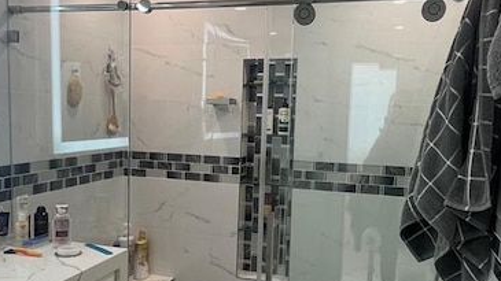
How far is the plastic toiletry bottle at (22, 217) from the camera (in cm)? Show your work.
Edge pixels: (22, 195), (21, 245)
Real span ≈ 20.6 cm
Span in pixels = sqrt((22 - 21)^2 + (245 - 195)^2) = 50 px
Focal length ≈ 490 px
Depth = focal length * real span / span in pixels = 490 * 20.6 / 50 = 201.9 cm
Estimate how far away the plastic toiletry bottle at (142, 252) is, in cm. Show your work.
Edge pixels: (142, 230), (141, 279)
Real span ≈ 30.3 cm
Span in pixels = sqrt((142 - 141)^2 + (279 - 230)^2) = 49 px
Depth = focal length * real span / span in pixels = 490 * 30.3 / 49 = 303.0 cm
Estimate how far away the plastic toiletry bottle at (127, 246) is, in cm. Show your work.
Edge pixels: (129, 220), (129, 275)
Real span ≈ 27.7 cm
Span in pixels = 275 - 220 = 55 px
Depth = focal length * real span / span in pixels = 490 * 27.7 / 55 = 246.8 cm
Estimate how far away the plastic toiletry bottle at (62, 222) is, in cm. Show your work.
Edge pixels: (61, 204), (61, 244)
Real span ≈ 16.0 cm
Span in pixels = 244 - 204 = 40 px
Depth = focal length * real span / span in pixels = 490 * 16.0 / 40 = 196.0 cm
